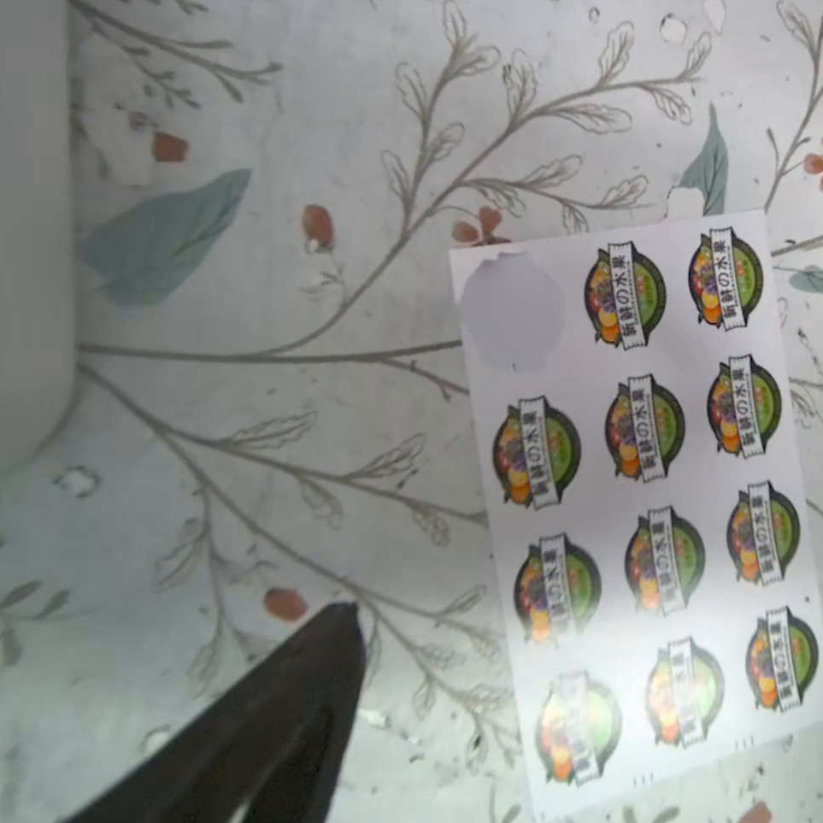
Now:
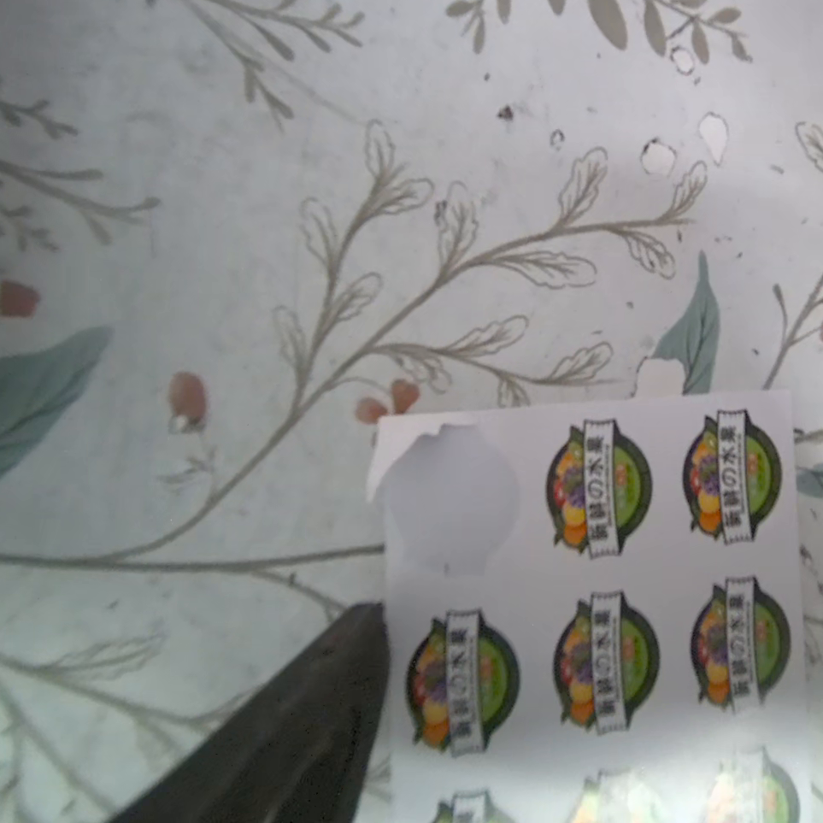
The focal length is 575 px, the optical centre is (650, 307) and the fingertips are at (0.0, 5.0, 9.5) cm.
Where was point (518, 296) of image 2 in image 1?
[572, 139]
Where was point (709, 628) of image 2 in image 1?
[720, 396]
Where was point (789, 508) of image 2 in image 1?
[771, 301]
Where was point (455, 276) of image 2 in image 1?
[522, 124]
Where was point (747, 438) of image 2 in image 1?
[734, 249]
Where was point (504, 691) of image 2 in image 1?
[570, 455]
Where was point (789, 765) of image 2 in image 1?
[790, 494]
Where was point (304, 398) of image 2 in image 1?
[411, 223]
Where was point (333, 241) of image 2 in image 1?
[424, 97]
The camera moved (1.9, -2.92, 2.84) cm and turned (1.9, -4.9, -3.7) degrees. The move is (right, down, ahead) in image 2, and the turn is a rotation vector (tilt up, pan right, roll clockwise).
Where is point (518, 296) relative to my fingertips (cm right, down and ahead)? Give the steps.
In image 1: (572, 139)
Lens distortion: small, but non-square pixels can throw off triangulation
Depth: about 10.1 cm
Right of the camera = (x - centre x) * depth / focal length = (518 - 650) * 10.1 / 575 = -2.3 cm
Down from the camera = (y - centre y) * depth / focal length = (296 - 307) * 10.1 / 575 = -0.2 cm
Offset = (right, down, depth) - fingertips = (-2.3, -0.2, 10.1) - (0.0, 5.0, 9.5) = (-2.3, -5.2, 0.6) cm
Between the fingers? no
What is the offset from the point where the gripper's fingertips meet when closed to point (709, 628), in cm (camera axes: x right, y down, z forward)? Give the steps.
In image 1: (720, 396)
Lens distortion: small
With the camera's turn undone = (720, 396) rotated by (-1.9, 4.9, 3.7) degrees = (764, 423)
Disparity in y = 423 - 628 = -205 px
Pixels from centre = 423 - 307 = 116 px
Depth = (focal length * move down - pixels from centre * move ahead) / disparity = (575 * (-2.92) - 116 * 2.84) / (-205) = (-1679 - 329.44) / (-205) = -2008.44 / (-205) = 9.8 cm
Right of the camera: about 1.0 cm
Down from the camera: about 5.1 cm
Offset = (right, down, depth) - fingertips = (1.0, 5.1, 9.8) - (0.0, 5.0, 9.5) = (1.0, 0.1, 0.3) cm
Between the fingers? yes
